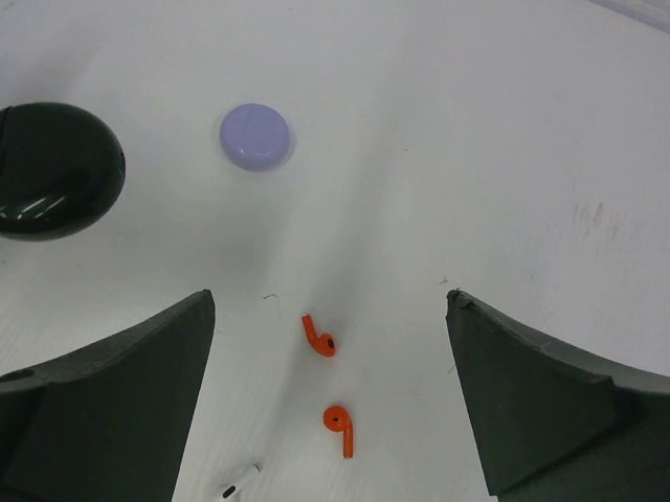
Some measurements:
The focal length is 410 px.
Operator: For reaching the red earbud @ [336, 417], does the lilac disc go up or down in the picture?
Robot: down
Operator: Does the lilac disc come in wider than 80 mm? Reply YES or NO.
Robot: NO
